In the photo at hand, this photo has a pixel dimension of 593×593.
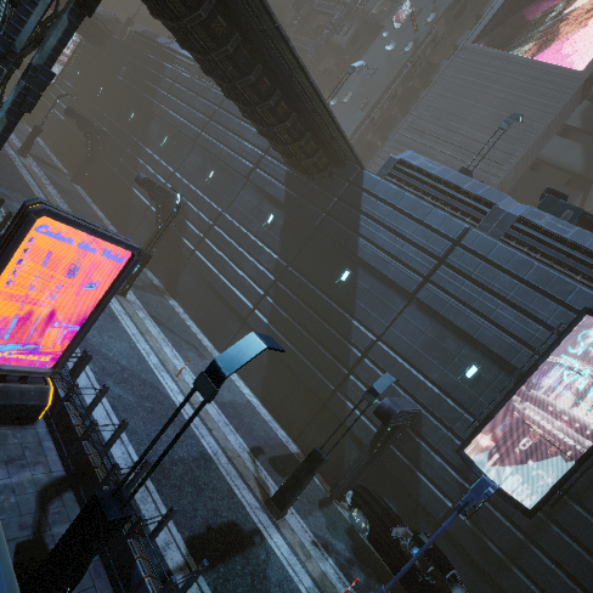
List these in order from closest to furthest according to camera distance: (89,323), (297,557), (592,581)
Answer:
(89,323)
(297,557)
(592,581)

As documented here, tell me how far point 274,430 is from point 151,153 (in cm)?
2139

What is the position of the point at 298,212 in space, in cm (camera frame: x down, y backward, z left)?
(-441, -2027, -5)

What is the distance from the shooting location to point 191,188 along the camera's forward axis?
2453cm

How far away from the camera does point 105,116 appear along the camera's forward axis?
31.7m

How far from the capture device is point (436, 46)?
3639cm

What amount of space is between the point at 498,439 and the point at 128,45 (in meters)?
39.2

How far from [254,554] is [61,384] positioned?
665 cm

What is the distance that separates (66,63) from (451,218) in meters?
40.3

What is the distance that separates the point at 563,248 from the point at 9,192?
25775 mm

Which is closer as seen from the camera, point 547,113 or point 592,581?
point 592,581

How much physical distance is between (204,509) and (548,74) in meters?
33.3

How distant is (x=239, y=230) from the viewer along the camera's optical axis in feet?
71.6

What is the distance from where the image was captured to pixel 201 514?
1010cm

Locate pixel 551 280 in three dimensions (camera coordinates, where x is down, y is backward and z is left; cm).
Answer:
(-59, -1449, -914)

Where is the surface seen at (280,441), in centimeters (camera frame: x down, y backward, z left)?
(620, -1668, 74)

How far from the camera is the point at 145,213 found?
2627 centimetres

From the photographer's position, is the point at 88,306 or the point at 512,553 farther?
the point at 512,553

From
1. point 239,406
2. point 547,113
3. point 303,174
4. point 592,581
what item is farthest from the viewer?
point 547,113

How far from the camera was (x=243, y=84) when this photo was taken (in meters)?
13.7

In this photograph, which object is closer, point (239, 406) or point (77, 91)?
point (239, 406)

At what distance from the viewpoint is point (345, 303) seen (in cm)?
1809

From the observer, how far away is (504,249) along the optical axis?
1542 centimetres
